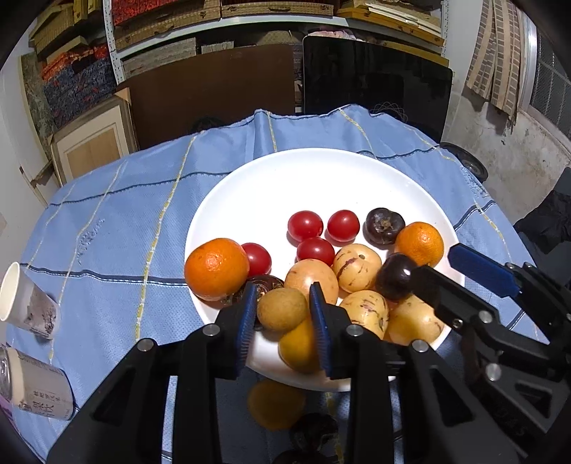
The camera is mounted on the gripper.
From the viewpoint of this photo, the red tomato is 170 mm away.
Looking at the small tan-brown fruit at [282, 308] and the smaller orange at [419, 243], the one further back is the smaller orange.
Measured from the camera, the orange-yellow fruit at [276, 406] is 100 mm away.
